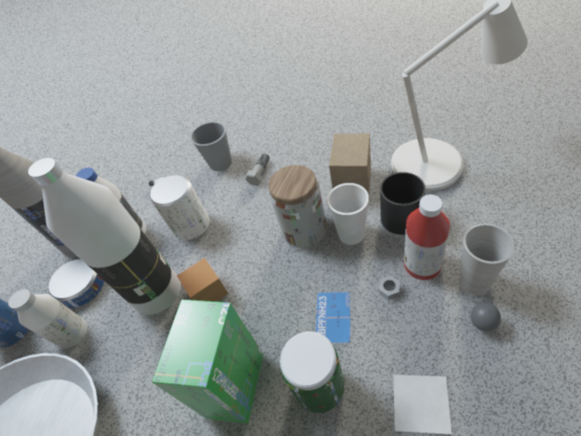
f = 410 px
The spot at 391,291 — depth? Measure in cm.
64.7
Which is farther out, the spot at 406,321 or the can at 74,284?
can at 74,284
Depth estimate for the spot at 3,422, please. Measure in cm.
65.4
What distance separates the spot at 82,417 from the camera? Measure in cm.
63.5
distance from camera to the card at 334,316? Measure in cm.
65.8
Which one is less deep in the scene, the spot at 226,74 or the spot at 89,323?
spot at 89,323
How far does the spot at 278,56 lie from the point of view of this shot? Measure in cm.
117.5
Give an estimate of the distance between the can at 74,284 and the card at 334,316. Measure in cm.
45.6
